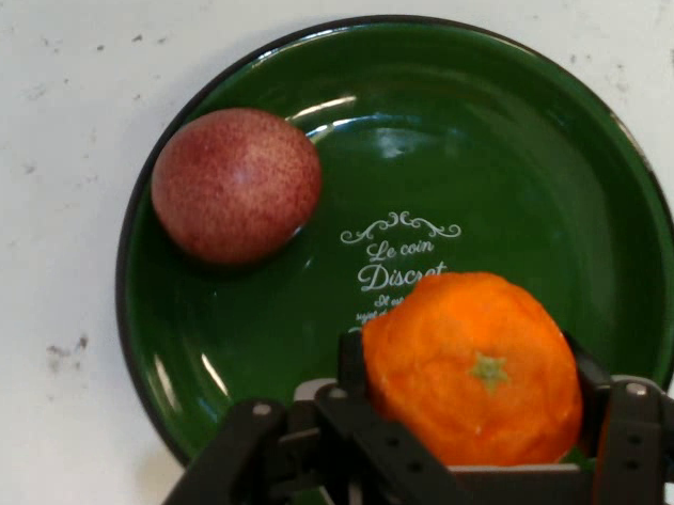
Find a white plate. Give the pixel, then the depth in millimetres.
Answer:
No white plate visible.
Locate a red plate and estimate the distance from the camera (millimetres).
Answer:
Not in view.
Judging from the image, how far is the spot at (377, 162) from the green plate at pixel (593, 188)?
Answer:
97 mm.
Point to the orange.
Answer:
(472, 369)
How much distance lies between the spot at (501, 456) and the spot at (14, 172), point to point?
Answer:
253 mm.
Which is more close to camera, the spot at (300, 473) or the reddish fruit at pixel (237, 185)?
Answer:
The spot at (300, 473).
